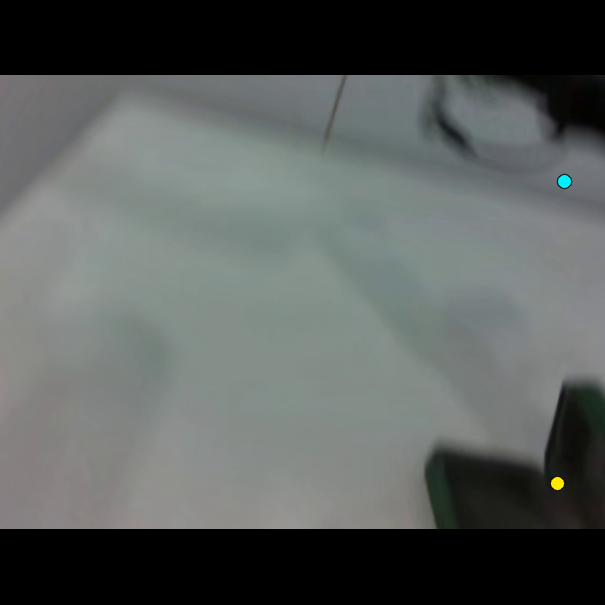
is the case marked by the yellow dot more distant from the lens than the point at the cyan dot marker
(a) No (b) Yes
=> a
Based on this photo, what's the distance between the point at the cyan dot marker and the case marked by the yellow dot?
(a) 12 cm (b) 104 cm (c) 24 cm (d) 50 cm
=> d
